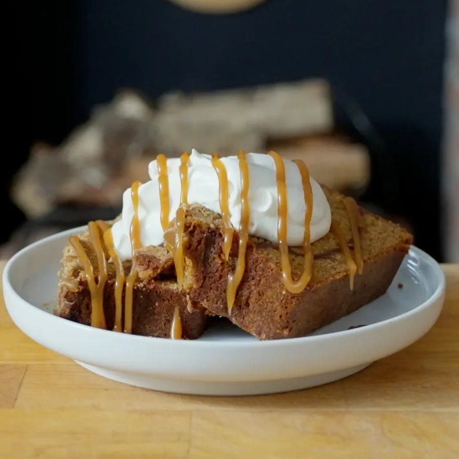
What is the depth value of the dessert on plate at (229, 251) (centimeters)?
About 44.8 cm

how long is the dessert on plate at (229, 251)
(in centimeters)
About 15.4 cm

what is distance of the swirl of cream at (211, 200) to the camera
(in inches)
About 18.0 in

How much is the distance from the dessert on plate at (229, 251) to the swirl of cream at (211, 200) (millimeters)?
About 26 mm

